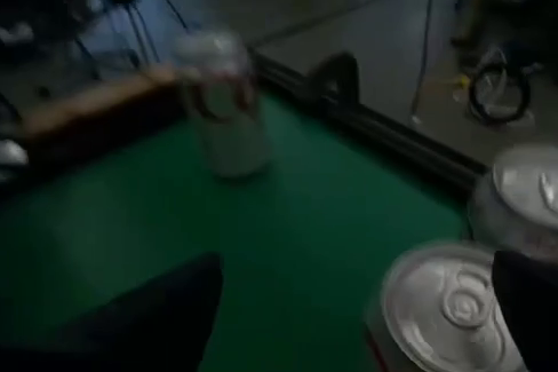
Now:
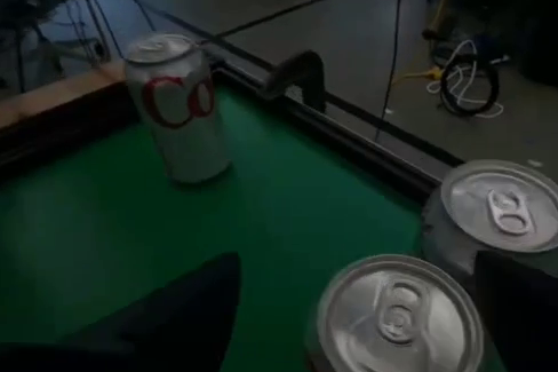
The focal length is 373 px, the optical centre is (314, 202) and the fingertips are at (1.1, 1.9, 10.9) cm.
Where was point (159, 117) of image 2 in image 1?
[207, 111]
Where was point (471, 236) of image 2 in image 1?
[525, 218]
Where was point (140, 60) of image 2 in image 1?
[191, 57]
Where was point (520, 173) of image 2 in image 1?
out of view
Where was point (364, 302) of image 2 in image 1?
[429, 288]
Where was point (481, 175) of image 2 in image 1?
[533, 158]
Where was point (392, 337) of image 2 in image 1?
[459, 322]
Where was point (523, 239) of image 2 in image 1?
out of view
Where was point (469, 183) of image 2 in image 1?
[520, 165]
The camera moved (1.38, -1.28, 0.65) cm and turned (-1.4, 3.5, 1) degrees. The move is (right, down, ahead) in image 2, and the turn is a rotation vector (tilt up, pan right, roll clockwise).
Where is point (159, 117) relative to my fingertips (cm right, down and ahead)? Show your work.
Same point in image 1: (207, 111)
Lens distortion: small
With the camera's turn undone = (207, 111) rotated by (1.4, -3.5, -1) degrees = (179, 101)
Disparity in x = 179 - 159 = 20 px
Pixels from centre = 179 - 314 = -135 px
Depth = (focal length * move right - pixels from centre * move ahead) / disparity = (373 * 1.38 - (-135) * 0.65) / 20 = (514.74 - (-87.75)) / 20 = 602.49 / 20 = 30.1 cm
Right of the camera = (x - centre x) * depth / focal length = (159 - 314) * 30.1 / 373 = -12.5 cm
Down from the camera = (y - centre y) * depth / focal length = (117 - 202) * 30.1 / 373 = -6.9 cm
From the fingertips = (right, down, depth) - fingertips = (-12.5, -6.9, 30.1) - (1.1, 1.9, 10.9) = (-13.6, -8.8, 19.2) cm
Would closing now pinch that exact spot? no
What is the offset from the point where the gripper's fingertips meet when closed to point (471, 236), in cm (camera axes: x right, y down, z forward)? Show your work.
Same point in image 1: (525, 218)
Lens distortion: small
With the camera's turn undone = (525, 218) rotated by (1.4, -3.5, -1) degrees = (496, 205)
Disparity in y = 205 - 236 = -31 px
Pixels from centre = 205 - 202 = 3 px
Depth = (focal length * move down - pixels from centre * move ahead) / disparity = (373 * (-1.28) - 3 * 0.65) / (-31) = (-477.44 - 1.95) / (-31) = -479.39 / (-31) = 15.5 cm
Right of the camera = (x - centre x) * depth / focal length = (471 - 314) * 15.5 / 373 = 6.5 cm
Down from the camera = (y - centre y) * depth / focal length = (236 - 202) * 15.5 / 373 = 1.4 cm
From the fingertips = (right, down, depth) - fingertips = (6.5, 1.4, 15.5) - (1.1, 1.9, 10.9) = (5.4, -0.5, 4.6) cm
Would closing now pinch that exact spot? no
